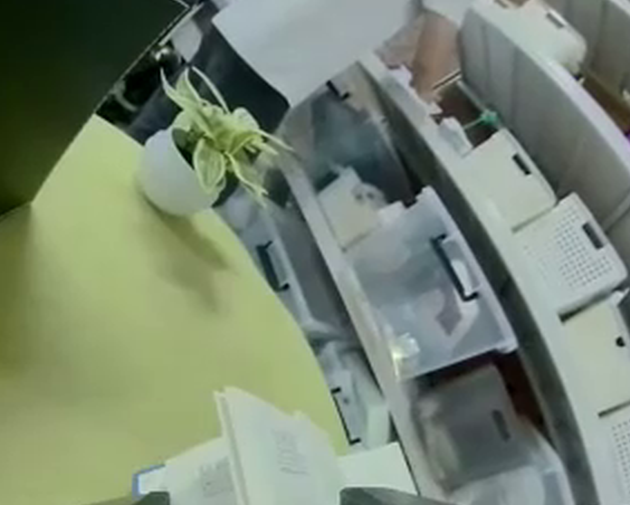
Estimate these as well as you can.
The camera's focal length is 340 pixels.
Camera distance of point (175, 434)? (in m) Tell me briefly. I'd say 0.138 m.
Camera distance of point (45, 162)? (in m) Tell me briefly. I'd say 0.111 m.
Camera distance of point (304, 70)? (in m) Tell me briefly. I'd say 0.811 m.
